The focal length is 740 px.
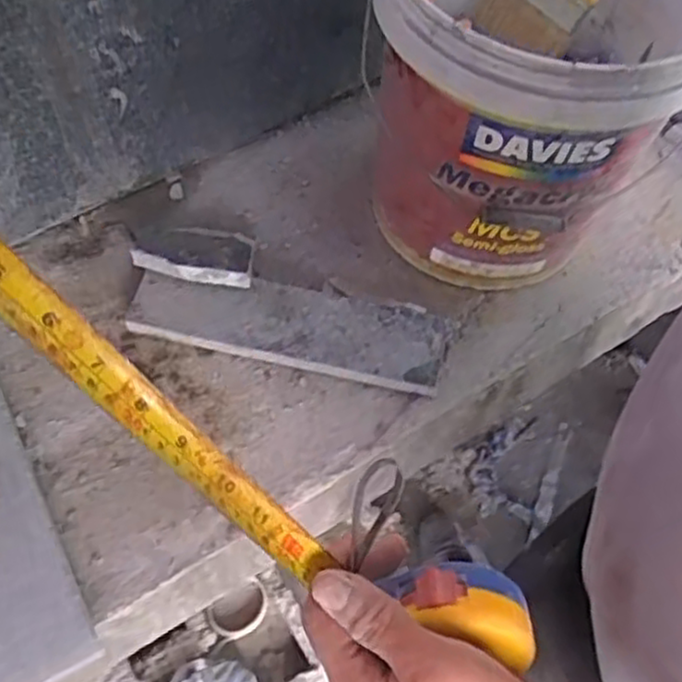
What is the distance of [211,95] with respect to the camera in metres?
0.831

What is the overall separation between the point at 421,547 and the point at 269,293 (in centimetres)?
86.3

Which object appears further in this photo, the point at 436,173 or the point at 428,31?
the point at 436,173

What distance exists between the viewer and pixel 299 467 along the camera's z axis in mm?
719

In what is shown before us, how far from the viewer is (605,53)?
796 millimetres

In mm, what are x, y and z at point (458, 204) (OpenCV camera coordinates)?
(111, -130, 709)

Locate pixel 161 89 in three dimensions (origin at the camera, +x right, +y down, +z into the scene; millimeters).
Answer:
(-193, -272, 781)

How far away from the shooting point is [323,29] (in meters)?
0.850

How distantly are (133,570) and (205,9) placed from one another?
21.43 inches

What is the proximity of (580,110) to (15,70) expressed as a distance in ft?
1.629

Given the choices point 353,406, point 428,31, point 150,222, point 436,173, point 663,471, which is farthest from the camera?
point 150,222

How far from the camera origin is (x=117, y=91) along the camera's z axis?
2.454 feet

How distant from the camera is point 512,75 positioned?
55.6 centimetres

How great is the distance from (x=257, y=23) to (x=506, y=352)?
439 millimetres

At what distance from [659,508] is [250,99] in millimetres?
694

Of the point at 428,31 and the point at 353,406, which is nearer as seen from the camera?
the point at 428,31

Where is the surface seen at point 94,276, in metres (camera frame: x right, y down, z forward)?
(-0.278, -0.073, 0.815)

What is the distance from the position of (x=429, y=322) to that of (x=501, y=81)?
0.287m

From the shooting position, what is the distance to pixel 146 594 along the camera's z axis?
65.3 centimetres

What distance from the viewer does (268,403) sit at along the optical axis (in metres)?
0.750

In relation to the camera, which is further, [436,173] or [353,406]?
[353,406]

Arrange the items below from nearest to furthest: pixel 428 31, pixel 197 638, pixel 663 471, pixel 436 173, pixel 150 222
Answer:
pixel 663 471 → pixel 428 31 → pixel 436 173 → pixel 150 222 → pixel 197 638

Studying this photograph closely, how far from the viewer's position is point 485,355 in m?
0.797
